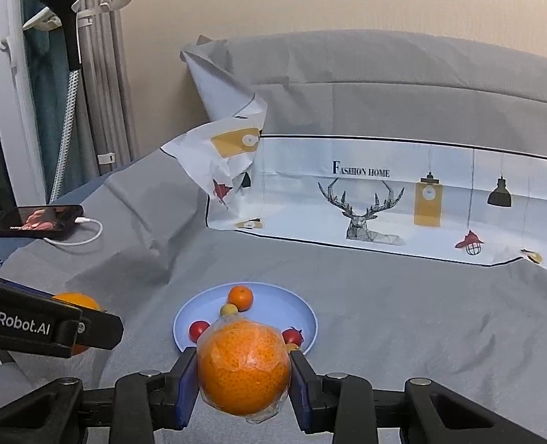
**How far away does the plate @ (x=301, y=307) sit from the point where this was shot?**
0.534 metres

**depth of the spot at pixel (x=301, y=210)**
0.858 metres

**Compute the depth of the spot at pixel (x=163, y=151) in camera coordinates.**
0.722 metres

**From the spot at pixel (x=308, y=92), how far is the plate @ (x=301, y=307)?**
0.499 metres

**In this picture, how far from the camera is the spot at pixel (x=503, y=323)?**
0.502 metres

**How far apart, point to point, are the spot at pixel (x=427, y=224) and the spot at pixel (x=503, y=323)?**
0.324 metres

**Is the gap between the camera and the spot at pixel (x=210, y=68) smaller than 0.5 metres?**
no

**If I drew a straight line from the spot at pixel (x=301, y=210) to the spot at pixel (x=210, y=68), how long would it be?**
0.410 metres

